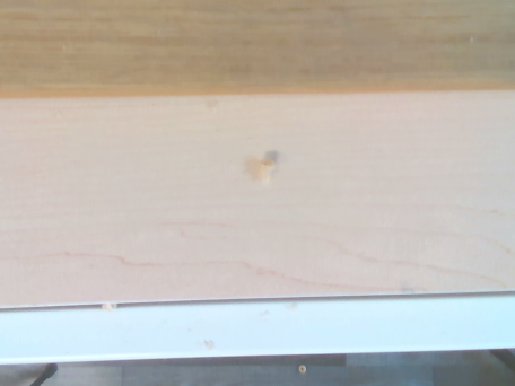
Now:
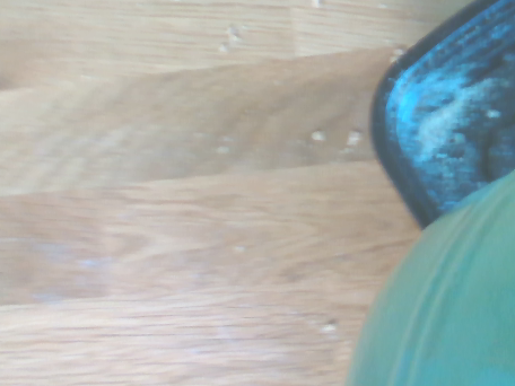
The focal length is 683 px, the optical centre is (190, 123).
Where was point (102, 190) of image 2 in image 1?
out of view
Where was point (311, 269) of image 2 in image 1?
out of view
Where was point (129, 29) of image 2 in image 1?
out of view
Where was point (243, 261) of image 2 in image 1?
out of view
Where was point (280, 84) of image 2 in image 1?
out of view
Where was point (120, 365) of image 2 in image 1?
out of view
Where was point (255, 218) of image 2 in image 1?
out of view
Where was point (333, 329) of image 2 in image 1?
out of view
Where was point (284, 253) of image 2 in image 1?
out of view
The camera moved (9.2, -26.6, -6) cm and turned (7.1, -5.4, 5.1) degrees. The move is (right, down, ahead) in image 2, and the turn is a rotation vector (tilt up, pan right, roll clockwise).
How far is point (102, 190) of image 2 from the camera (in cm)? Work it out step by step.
Same point in image 1: out of view, so can't triangulate
Depth ≈ 30.8 cm
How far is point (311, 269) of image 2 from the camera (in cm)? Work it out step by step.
Same point in image 1: out of view, so can't triangulate
Depth ≈ 29.0 cm
